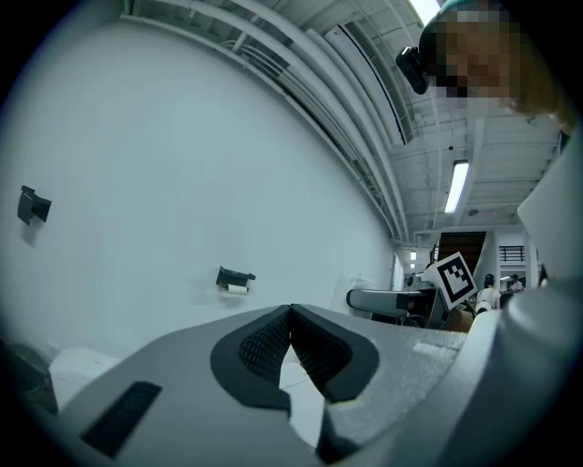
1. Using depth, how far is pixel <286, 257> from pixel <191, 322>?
73.2 cm
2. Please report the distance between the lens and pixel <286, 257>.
101.6 cm
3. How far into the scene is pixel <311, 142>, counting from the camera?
131.9 cm
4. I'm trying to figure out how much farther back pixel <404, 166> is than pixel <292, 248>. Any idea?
70.1 cm
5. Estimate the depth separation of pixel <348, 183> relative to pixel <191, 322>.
128.8 cm
